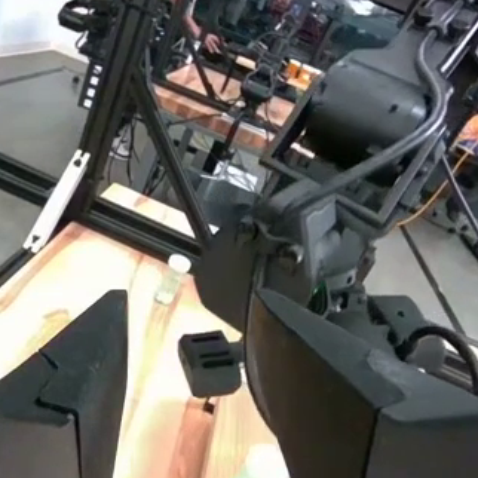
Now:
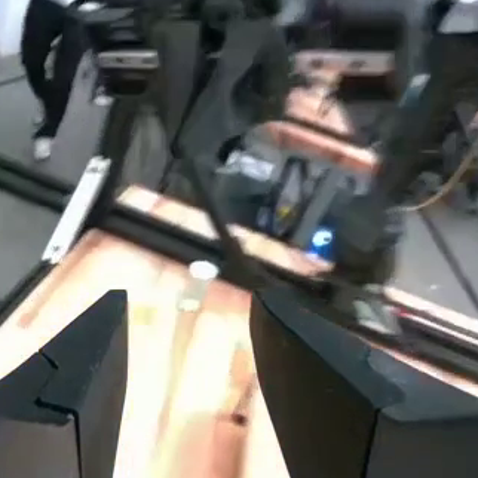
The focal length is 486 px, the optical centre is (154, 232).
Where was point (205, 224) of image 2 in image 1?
[185, 222]
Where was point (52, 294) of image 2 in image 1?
[30, 281]
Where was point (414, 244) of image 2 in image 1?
[394, 258]
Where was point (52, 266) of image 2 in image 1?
[32, 254]
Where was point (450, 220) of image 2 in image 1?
[430, 237]
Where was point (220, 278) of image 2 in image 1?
[195, 272]
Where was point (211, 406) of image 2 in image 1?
[182, 394]
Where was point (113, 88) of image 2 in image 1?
moved
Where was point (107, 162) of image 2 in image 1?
[87, 156]
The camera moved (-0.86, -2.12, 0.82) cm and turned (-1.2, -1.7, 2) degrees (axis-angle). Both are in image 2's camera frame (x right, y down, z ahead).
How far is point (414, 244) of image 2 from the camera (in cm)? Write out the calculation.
Same point in image 1: (394, 258)
Lens distortion: small
Without the rotation = (394, 258) rotated by (1.2, 1.7, -2) degrees = (413, 239)
Parallax in y = 239 − 244 = -5 px, too small to triangulate
Estimated depth ≈ 329.8 cm
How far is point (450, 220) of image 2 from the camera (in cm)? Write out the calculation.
Same point in image 1: (430, 237)
Lens distortion: small
Without the rotation = (430, 237) rotated by (1.2, 1.7, -2) degrees = (449, 217)
Parallax in y = 217 − 220 = -3 px, too small to triangulate
Estimated depth ≈ 398.0 cm
